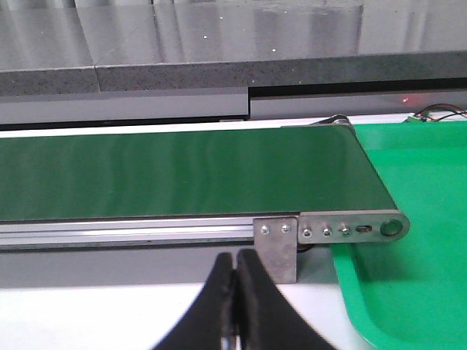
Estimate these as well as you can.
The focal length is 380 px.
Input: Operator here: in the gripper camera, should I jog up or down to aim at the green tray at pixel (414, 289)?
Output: Down.
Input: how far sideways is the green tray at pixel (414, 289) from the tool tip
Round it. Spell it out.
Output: Right fourteen centimetres.
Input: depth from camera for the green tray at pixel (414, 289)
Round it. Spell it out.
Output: Thirty centimetres.
